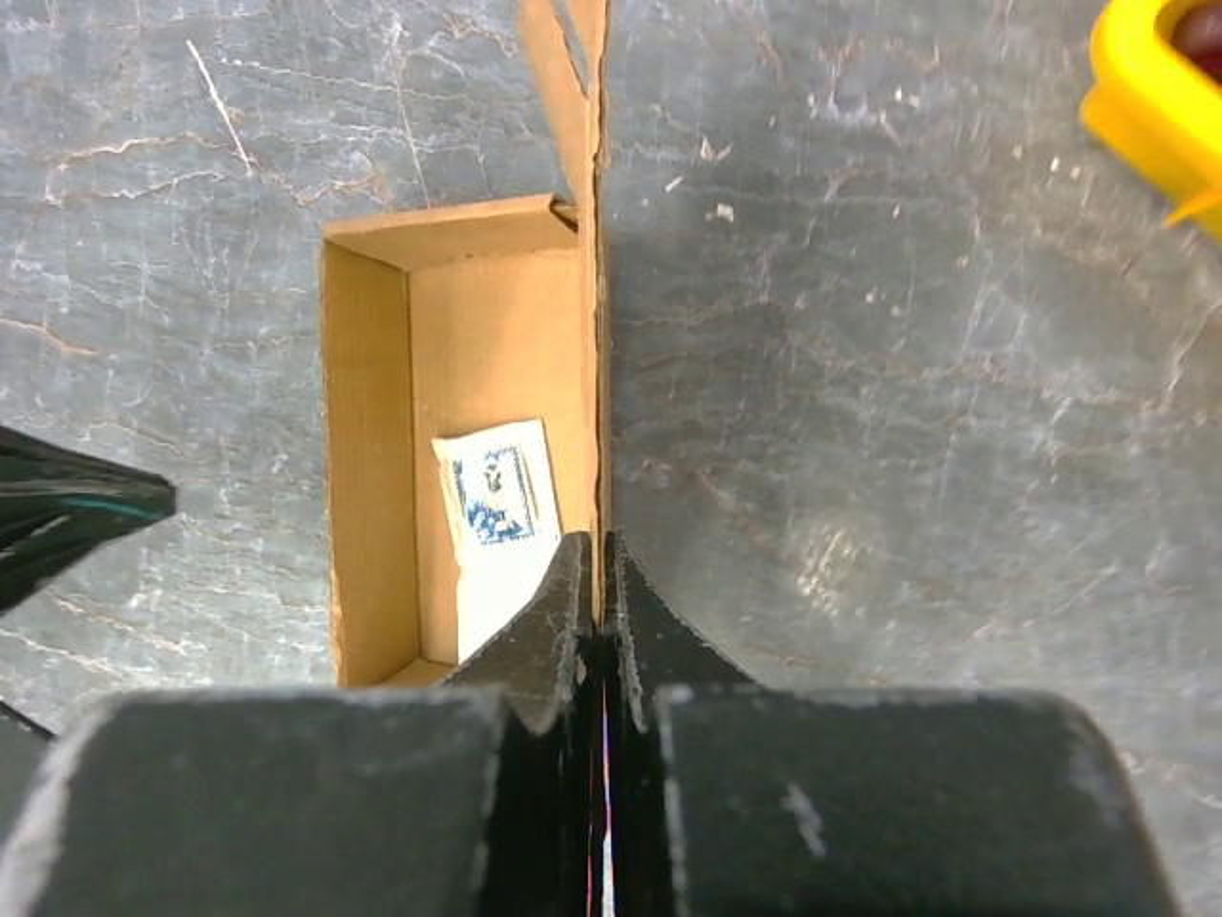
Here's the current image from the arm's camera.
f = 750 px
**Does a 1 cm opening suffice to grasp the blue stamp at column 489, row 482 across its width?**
no

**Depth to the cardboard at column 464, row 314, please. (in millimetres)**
301 mm

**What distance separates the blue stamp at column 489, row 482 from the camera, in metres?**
0.301 m

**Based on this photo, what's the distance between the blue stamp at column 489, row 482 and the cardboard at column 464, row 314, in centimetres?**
6.8 cm

